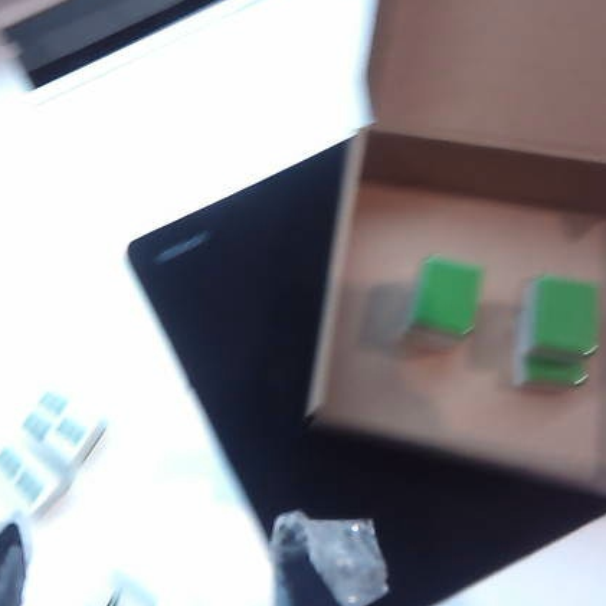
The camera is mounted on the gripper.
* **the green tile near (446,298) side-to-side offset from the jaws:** 14 cm right
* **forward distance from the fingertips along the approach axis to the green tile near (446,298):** 26 cm
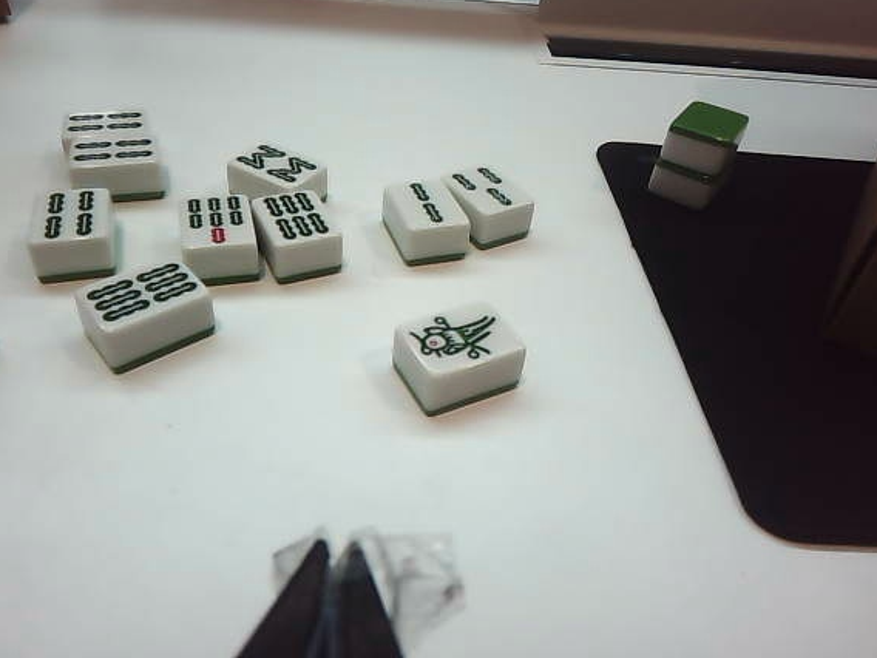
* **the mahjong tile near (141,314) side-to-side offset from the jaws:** 9 cm left
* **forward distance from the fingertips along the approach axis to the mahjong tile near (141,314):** 17 cm
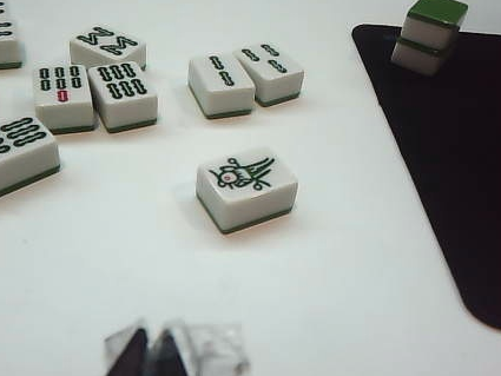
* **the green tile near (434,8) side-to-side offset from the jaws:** 17 cm right
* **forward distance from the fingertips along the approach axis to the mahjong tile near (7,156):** 17 cm
